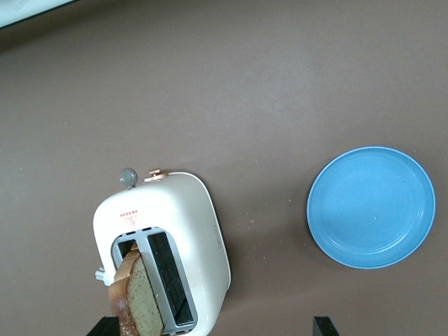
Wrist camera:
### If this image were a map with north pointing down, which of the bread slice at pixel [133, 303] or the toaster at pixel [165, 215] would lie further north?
The bread slice

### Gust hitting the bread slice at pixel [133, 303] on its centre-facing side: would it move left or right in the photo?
Left

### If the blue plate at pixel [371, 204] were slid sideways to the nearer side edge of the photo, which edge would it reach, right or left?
Right

